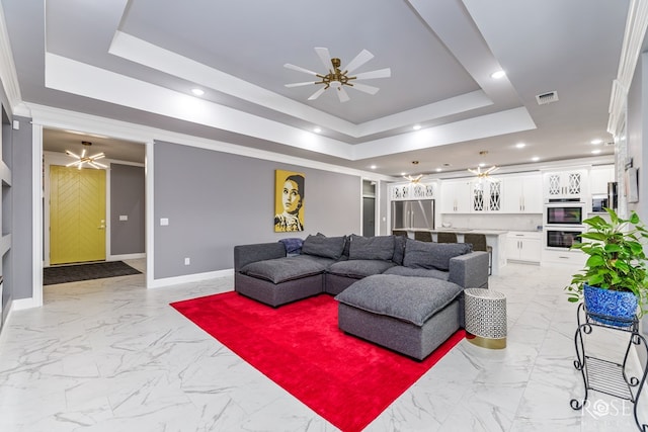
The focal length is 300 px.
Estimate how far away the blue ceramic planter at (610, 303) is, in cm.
178.7
